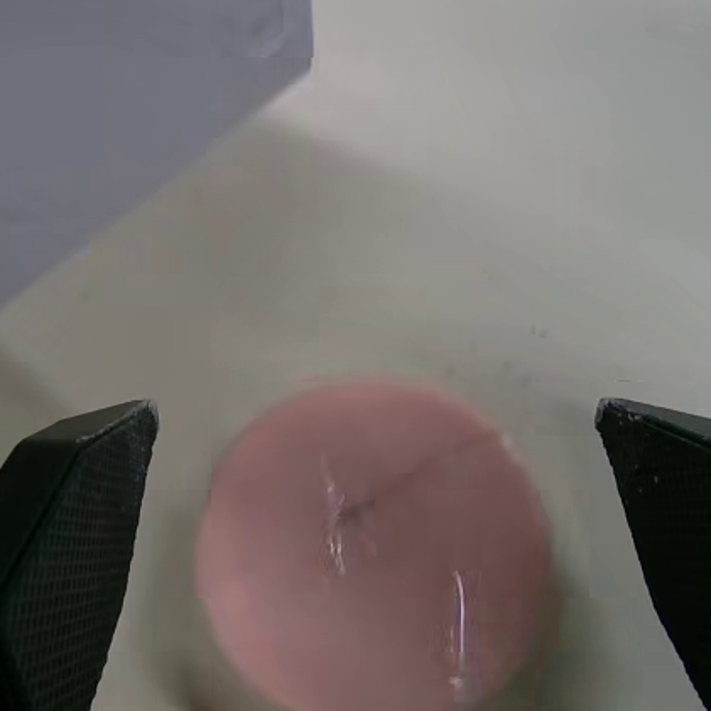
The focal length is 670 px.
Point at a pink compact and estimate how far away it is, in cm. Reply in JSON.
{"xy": [374, 561], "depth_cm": 9.7}
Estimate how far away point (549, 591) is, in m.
0.094
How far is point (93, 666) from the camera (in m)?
0.075
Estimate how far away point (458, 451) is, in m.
0.105
